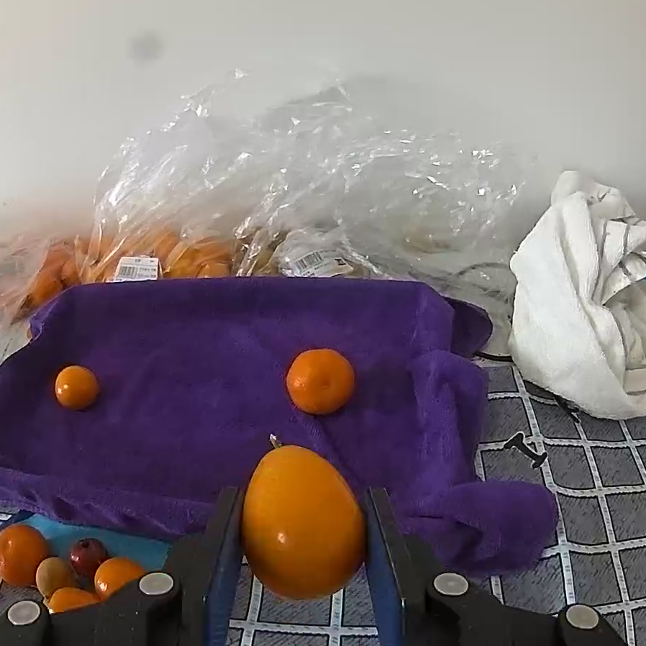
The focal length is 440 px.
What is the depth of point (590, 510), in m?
0.223
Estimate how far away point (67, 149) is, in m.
0.409
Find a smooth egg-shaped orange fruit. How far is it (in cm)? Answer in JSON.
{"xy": [303, 533], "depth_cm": 9.8}
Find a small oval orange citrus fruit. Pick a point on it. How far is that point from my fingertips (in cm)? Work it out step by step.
Where the fingertips would meet: pixel (306, 511), depth ≈ 12.9 cm
Small oval orange citrus fruit: pixel (320, 377), depth ≈ 27.2 cm
Ahead = object depth − fingertip depth = 27.2 − 12.9 = 14.3 cm
Right of the fingertips ≈ 1.0 cm
Down from the fingertips ≈ -4.3 cm
Total distance = √(ahead² + right² + down²) = √(14.3² + 1.0² + (-4.3)²) = 15.0 cm
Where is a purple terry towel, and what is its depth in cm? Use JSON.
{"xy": [188, 361], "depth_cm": 33.7}
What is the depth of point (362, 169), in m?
0.361
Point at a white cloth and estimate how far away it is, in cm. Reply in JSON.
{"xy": [588, 338], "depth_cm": 24.3}
